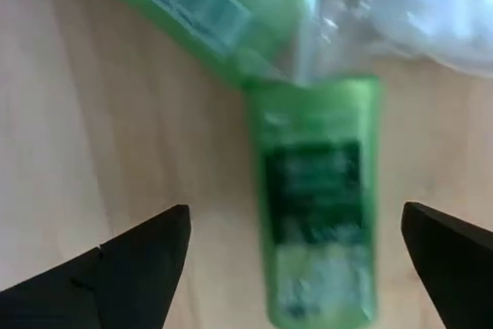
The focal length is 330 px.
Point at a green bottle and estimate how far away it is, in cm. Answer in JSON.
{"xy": [313, 123], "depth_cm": 8.4}
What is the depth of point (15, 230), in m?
0.112
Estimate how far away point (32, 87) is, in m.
0.102
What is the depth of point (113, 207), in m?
0.113
